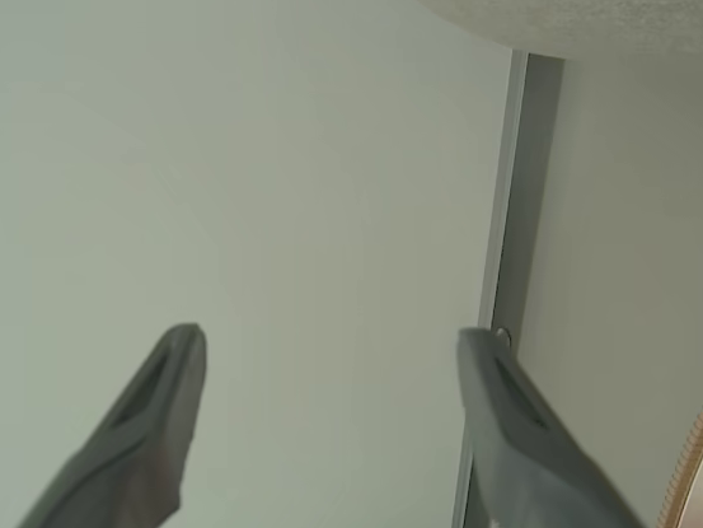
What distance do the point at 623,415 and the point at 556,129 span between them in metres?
0.371

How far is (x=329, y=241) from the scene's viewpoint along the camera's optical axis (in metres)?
0.784

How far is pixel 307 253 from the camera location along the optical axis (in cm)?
78.3

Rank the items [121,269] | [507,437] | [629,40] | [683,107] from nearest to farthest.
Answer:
[507,437]
[629,40]
[683,107]
[121,269]

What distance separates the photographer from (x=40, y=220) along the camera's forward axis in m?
0.689

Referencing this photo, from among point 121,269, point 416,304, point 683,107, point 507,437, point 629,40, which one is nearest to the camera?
point 507,437

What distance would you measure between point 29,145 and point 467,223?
1.725ft

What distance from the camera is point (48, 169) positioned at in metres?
0.674

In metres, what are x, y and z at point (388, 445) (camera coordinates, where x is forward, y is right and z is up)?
(0.923, 0.057, -0.277)

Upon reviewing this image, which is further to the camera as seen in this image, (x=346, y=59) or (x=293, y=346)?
(x=293, y=346)

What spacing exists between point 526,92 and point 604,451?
1.540 feet

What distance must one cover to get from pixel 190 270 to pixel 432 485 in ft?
1.738

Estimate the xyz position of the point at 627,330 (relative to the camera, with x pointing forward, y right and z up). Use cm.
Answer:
(72.0, 31.4, -7.6)

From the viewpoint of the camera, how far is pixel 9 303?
27.84 inches

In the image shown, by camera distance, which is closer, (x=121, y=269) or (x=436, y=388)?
(x=121, y=269)

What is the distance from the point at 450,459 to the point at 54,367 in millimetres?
605

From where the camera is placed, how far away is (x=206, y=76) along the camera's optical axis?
686 millimetres

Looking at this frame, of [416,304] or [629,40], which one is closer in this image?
[629,40]

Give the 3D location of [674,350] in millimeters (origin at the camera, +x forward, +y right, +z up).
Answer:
(649, 332, -90)

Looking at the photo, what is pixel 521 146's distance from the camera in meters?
0.876

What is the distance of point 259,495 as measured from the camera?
2.956 ft

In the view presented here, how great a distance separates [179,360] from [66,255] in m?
0.684

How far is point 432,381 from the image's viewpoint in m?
0.900
